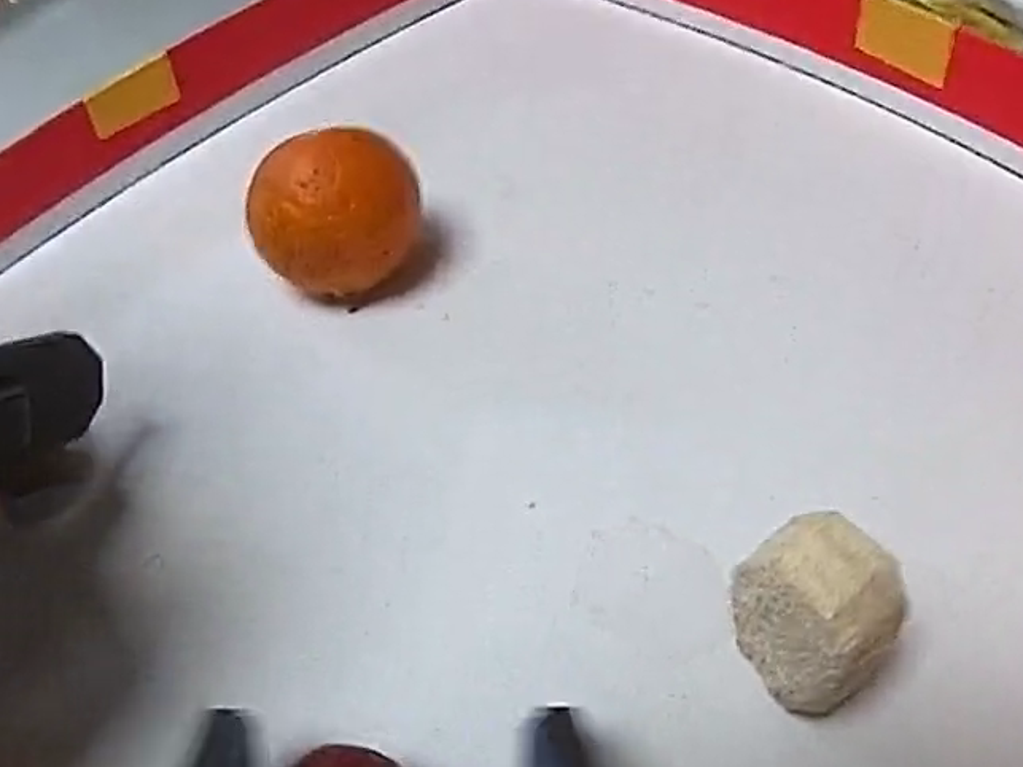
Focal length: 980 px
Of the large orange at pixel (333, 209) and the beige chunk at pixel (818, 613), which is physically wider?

large orange

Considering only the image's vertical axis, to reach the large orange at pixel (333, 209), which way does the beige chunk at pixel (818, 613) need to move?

up

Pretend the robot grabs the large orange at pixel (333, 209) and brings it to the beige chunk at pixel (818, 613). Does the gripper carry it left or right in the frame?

right

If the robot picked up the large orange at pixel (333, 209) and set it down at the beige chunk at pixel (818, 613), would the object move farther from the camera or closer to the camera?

closer

